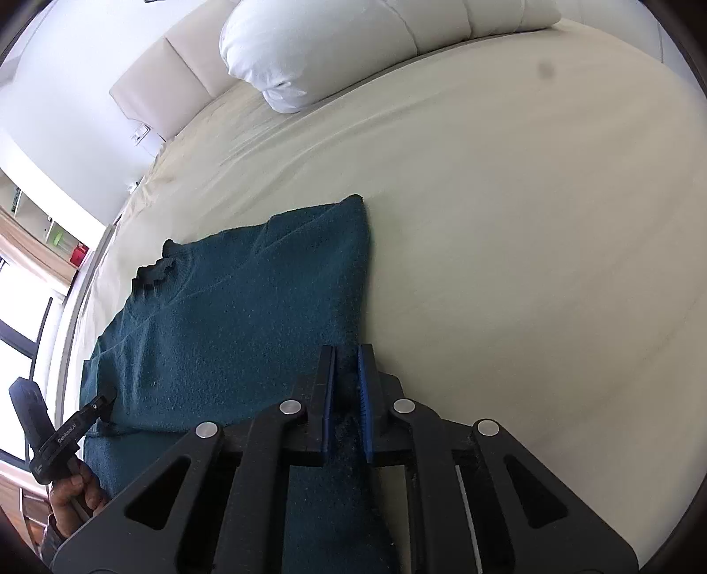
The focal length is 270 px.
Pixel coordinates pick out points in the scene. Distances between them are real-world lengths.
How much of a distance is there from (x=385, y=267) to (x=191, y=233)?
239 millimetres

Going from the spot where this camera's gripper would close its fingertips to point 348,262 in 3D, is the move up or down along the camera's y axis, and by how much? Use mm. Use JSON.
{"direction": "up", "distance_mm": 48}

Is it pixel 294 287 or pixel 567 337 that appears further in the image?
pixel 294 287

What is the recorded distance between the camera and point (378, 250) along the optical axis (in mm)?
152

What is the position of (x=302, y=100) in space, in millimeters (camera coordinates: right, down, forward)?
(-56, -240, 299)

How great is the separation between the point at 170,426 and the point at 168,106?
62.82 inches

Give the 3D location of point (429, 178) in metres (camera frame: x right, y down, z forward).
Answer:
(0.054, -0.068, 0.162)

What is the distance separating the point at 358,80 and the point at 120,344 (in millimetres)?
436

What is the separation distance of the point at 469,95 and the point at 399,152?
10.7 centimetres

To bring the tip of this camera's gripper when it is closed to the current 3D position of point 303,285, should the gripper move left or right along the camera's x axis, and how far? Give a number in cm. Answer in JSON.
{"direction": "left", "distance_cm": 2.5}

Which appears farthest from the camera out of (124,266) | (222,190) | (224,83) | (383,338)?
(224,83)

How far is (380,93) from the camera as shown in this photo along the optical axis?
9.92 inches

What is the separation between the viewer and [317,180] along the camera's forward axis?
21.1cm

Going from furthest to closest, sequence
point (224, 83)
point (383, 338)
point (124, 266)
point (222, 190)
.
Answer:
point (224, 83) > point (124, 266) > point (222, 190) > point (383, 338)

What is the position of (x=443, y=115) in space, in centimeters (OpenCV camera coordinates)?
(8.3, -14.2, 18.9)

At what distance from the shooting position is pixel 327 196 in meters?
0.20

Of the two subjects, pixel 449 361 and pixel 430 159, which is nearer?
pixel 449 361

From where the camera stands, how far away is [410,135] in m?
0.19

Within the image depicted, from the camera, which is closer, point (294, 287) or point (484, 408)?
point (484, 408)

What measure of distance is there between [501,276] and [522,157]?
92 millimetres

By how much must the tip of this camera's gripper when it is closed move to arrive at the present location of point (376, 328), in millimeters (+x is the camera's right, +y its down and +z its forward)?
(14, -15, 2)

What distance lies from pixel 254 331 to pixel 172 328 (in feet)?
0.29

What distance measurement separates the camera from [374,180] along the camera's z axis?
18.2cm

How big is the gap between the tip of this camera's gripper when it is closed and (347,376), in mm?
26

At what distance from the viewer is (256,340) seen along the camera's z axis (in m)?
0.15

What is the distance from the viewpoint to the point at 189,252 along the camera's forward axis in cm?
23.1

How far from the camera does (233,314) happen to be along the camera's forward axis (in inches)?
6.48
